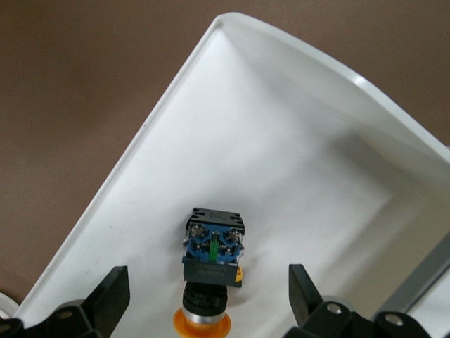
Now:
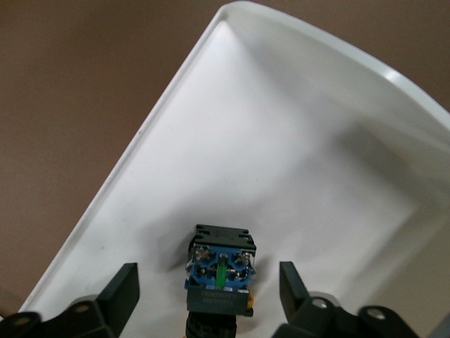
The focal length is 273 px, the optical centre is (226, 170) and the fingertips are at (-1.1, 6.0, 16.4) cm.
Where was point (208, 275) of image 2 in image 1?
[202, 250]
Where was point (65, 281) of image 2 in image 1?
[77, 256]
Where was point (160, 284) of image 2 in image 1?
[161, 257]
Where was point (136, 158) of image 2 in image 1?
[141, 147]
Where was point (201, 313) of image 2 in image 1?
[196, 283]
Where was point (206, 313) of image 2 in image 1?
[200, 283]
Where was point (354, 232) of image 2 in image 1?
[336, 218]
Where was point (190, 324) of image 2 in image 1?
[186, 293]
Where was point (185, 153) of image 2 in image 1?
[185, 144]
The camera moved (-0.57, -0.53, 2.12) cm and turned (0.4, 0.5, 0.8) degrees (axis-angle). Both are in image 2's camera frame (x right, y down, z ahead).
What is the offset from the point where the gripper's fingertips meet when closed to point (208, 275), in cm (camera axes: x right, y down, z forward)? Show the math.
In image 1: (202, 250)
Lens distortion: small
Corrected for the turn = (202, 250) rotated by (-0.4, -0.5, -0.8) degrees = (201, 252)
Parallax in y = 252 - 275 = -23 px
Pixels from centre = 252 - 170 = 82 px
Depth = (focal length * move down - pixels from centre * move ahead) / parallax = (273 * (-0.53) - 82 * 2.12) / (-23) = (-144.69 - 173.84) / (-23) = -318.53 / (-23) = 13.8 cm
Right of the camera = (x - centre x) * depth / focal length = (208 - 226) * 13.8 / 273 = -0.9 cm
Down from the camera = (y - centre y) * depth / focal length = (275 - 170) * 13.8 / 273 = 5.3 cm
From the fingertips = (right, down, depth) - fingertips = (-0.9, 5.3, 13.8) - (-1.1, 6.0, 16.4) = (0.2, -0.7, -2.6) cm
Between the fingers? yes
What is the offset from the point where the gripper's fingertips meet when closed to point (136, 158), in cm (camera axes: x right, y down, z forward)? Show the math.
In image 1: (141, 147)
Lens distortion: small
Corrected for the turn = (141, 147) rotated by (-0.4, -0.5, -0.8) degrees = (138, 150)
Parallax in y = 150 - 158 = -8 px, too small to triangulate
Estimated depth ~ 14.9 cm
Right of the camera = (x - centre x) * depth / focal length = (136 - 226) * 14.9 / 273 = -4.9 cm
Down from the camera = (y - centre y) * depth / focal length = (158 - 170) * 14.9 / 273 = -0.7 cm
From the fingertips = (right, down, depth) - fingertips = (-4.9, -0.7, 14.9) - (-1.1, 6.0, 16.4) = (-3.8, -6.7, -1.5) cm
Between the fingers? no
